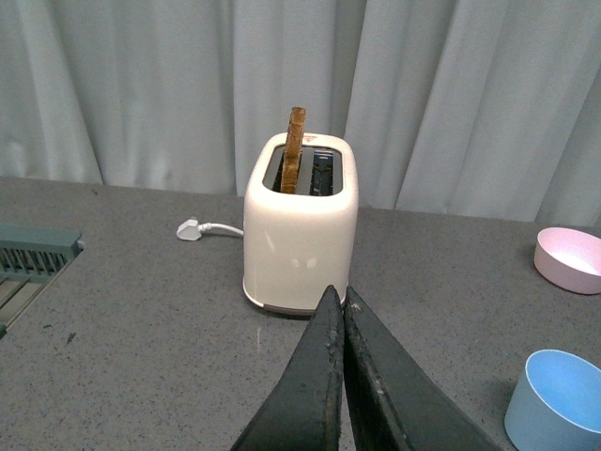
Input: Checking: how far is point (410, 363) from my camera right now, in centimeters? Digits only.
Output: 7.1
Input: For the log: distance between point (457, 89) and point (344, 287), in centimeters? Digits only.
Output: 36.6
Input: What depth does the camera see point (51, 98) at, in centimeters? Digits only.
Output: 64.1
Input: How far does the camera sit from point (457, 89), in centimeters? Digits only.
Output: 57.9
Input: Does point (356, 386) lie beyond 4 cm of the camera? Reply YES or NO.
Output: YES
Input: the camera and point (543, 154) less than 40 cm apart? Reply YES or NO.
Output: NO
